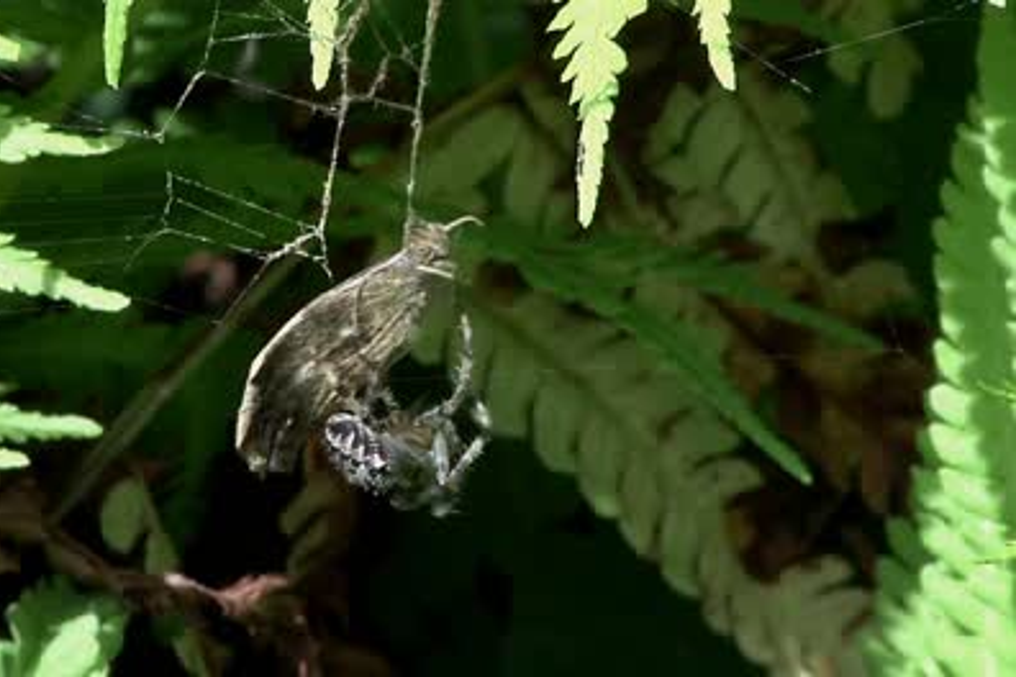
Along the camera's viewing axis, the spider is 32.2 centimetres out.
